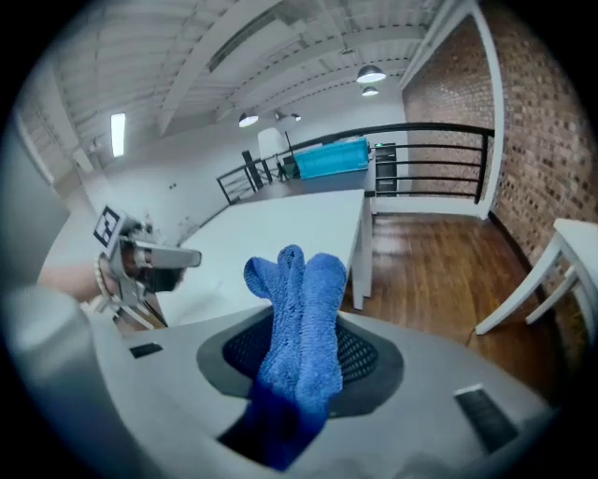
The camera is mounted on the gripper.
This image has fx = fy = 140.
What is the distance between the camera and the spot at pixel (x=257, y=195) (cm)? approximately 83.4 centimetres
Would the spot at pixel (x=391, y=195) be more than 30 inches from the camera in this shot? yes
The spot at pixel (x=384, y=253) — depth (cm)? approximately 112.6 centimetres
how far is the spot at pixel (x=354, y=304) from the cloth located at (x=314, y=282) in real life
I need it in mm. approximately 930 millimetres
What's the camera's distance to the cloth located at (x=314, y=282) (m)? approximately 0.088 metres
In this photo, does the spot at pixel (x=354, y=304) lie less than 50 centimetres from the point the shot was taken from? no
